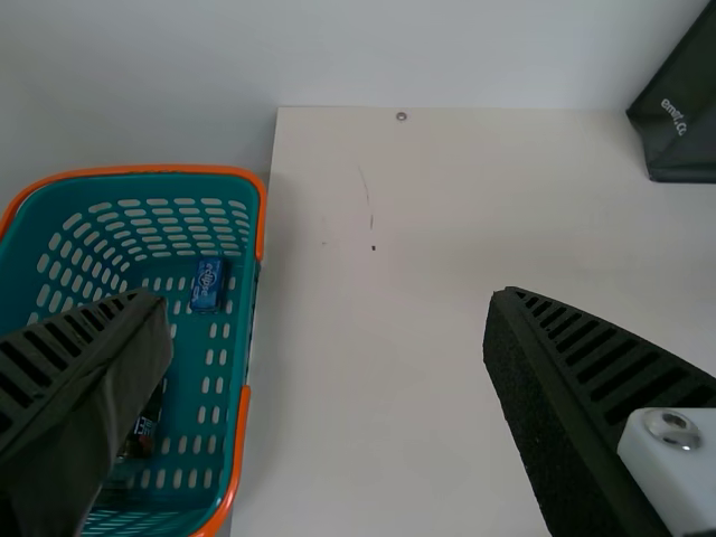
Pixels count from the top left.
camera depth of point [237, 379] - 37.4 centimetres
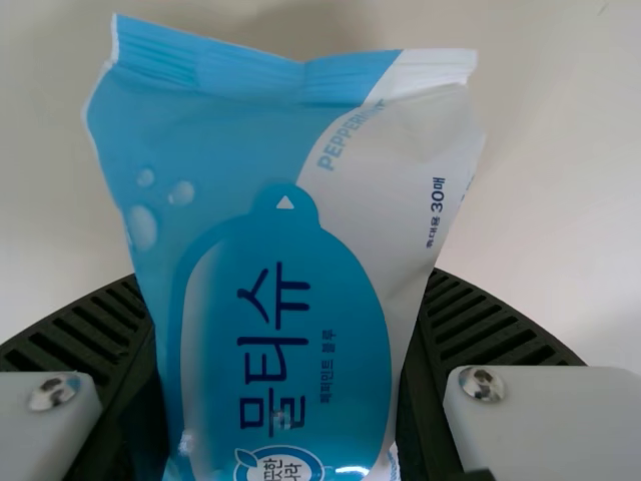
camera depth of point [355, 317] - 8.0 centimetres
